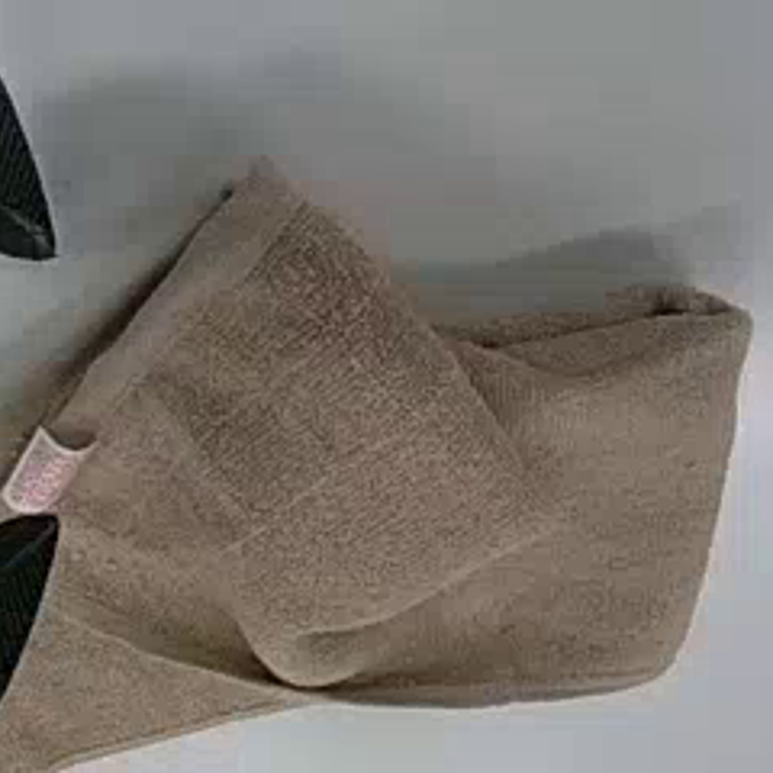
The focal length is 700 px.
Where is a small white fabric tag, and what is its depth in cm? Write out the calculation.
Pixel: (49, 462)
Endpoints: (24, 455), (70, 484)
Size in the image = sqrt((70 - 24)**2 + (484 - 455)**2) = 54 px
Actual size ~ 1.6 cm
Distance from the camera = focal length * actual size / size in the image = 700 * 1.6 / 54 = 20.7 cm
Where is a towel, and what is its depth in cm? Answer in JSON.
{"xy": [384, 504], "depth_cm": 20.8}
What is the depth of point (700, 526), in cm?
25.8
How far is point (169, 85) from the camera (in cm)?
18.4
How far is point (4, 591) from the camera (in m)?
0.155
